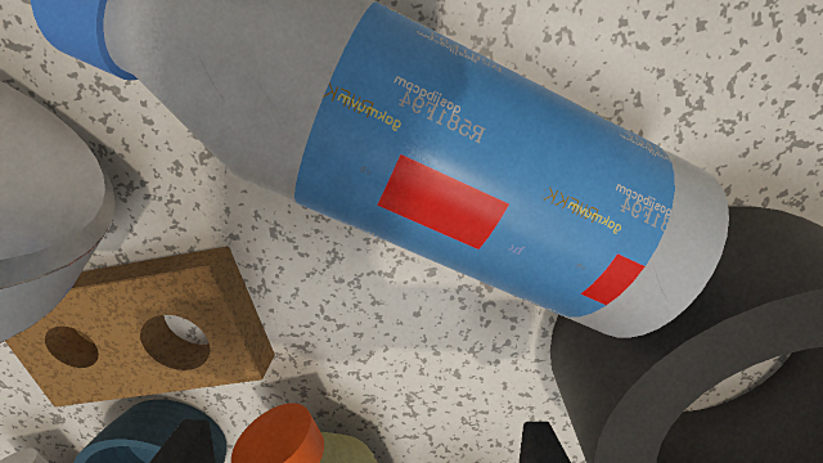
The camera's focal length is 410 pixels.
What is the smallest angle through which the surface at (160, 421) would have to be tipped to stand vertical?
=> 9 degrees
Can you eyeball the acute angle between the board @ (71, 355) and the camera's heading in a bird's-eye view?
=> 74 degrees
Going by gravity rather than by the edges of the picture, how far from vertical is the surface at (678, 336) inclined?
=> 1 degree
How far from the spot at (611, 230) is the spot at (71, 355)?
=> 0.20 m
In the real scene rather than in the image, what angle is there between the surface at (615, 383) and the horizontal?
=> 90 degrees
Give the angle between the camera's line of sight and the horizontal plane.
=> 65 degrees
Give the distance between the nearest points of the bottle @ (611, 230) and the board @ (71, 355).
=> 0.04 m
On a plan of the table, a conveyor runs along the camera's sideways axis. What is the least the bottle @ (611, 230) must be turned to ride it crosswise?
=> 70 degrees
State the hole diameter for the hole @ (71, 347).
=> 0.02 m
